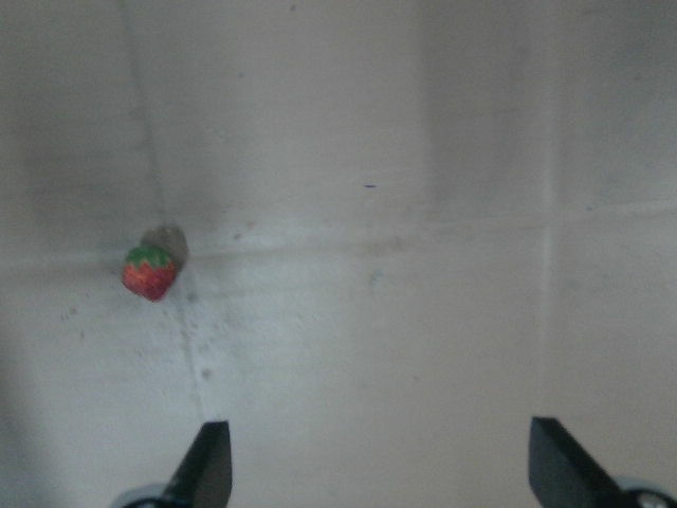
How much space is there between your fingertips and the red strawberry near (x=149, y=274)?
19.5 cm

